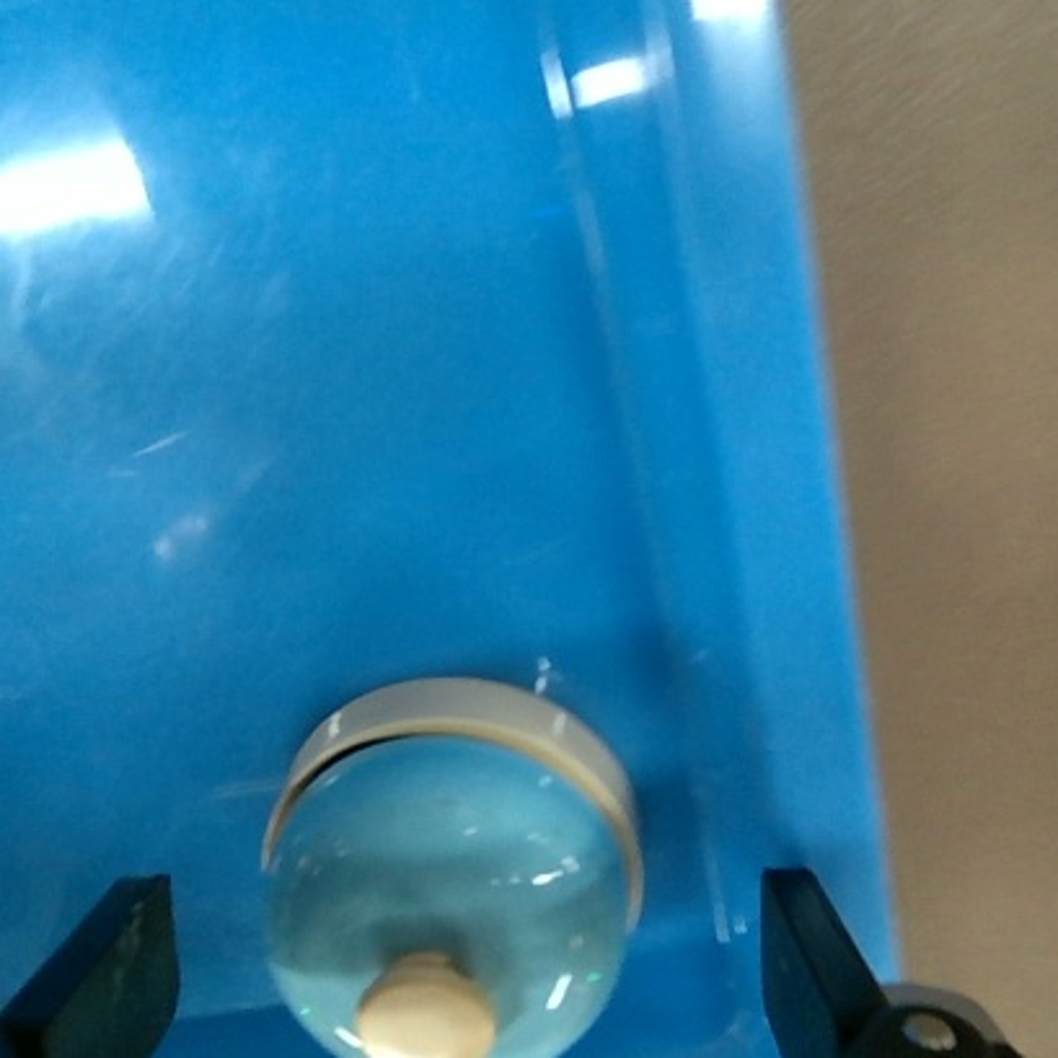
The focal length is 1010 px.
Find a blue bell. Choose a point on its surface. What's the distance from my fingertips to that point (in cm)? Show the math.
Where the fingertips would meet: pixel (467, 891), depth ≈ 16.4 cm
Blue bell: pixel (451, 898), depth ≈ 14.4 cm
Ahead = object depth - fingertip depth = 14.4 - 16.4 = -2.0 cm
Right of the fingertips ≈ -0.1 cm
Down from the fingertips ≈ -0.6 cm
Total distance = √(ahead² + right² + down²) = √((-2.0)² + (-0.1)² + (-0.6)²) = 2.1 cm
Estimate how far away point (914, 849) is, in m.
0.18
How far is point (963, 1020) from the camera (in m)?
0.10
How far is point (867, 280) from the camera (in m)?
0.15
